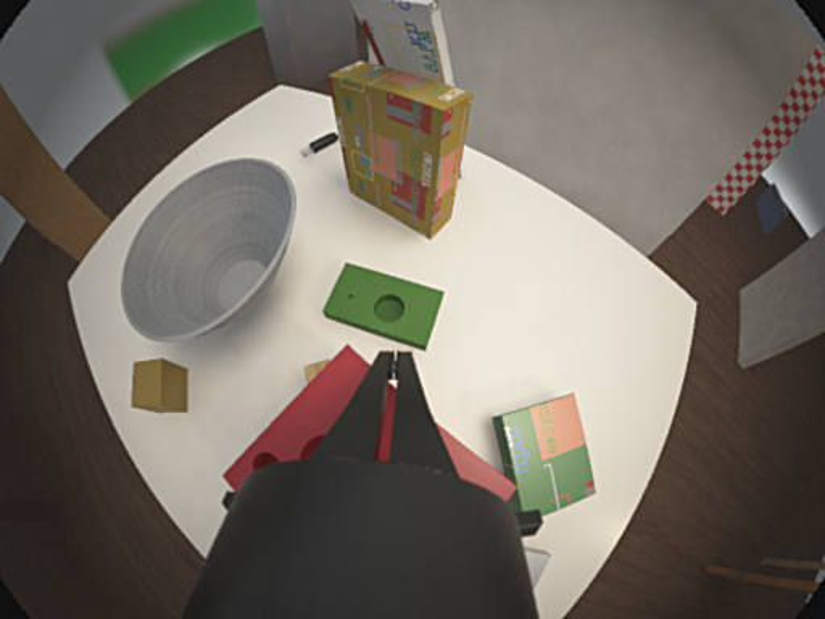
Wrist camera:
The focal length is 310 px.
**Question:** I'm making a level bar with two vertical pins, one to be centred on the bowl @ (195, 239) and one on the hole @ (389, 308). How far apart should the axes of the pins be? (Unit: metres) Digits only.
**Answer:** 0.150

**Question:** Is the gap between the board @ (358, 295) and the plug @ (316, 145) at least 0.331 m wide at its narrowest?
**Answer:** no

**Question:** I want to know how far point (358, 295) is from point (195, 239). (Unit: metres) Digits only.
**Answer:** 0.177

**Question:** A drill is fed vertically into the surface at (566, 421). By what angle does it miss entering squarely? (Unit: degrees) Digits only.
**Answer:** 0

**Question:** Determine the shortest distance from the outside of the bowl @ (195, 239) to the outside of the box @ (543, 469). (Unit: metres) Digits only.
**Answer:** 0.183

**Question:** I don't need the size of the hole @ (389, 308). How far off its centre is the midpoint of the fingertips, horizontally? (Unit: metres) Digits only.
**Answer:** 0.056

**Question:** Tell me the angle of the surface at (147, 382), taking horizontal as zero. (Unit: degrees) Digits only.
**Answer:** 0

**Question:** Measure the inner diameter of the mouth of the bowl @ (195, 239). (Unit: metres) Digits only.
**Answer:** 0.164

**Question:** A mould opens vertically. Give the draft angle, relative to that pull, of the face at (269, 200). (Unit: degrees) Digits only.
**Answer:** 31

